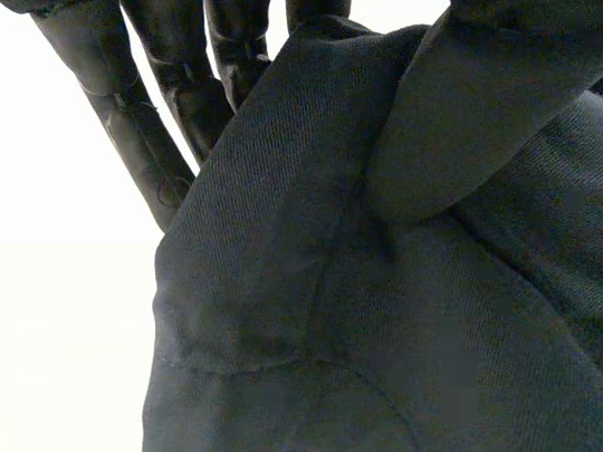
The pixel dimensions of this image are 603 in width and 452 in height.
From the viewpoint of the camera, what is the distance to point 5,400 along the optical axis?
0.552 metres

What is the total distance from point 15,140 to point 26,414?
37.9 cm

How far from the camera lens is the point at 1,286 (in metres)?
0.579

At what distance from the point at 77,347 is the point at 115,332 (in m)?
0.052

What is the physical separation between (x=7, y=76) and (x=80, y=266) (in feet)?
0.995

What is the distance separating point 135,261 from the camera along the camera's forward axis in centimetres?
65.1

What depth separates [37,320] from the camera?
586 millimetres

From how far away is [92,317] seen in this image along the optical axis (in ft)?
2.008

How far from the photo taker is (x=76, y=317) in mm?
605

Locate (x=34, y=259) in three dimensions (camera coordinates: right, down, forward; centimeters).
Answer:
(-37.1, 4.6, 60.1)

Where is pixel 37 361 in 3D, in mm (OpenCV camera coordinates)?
(-352, 180, 575)

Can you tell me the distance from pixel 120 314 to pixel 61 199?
7.38 inches

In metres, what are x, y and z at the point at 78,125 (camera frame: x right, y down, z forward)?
(-0.340, -0.153, 0.664)

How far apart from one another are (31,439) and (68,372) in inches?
3.48

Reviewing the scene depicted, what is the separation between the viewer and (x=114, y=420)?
23.38 inches

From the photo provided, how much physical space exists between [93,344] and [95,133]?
316 millimetres

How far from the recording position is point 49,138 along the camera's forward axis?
64.4 cm

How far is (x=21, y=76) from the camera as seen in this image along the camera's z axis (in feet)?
2.122
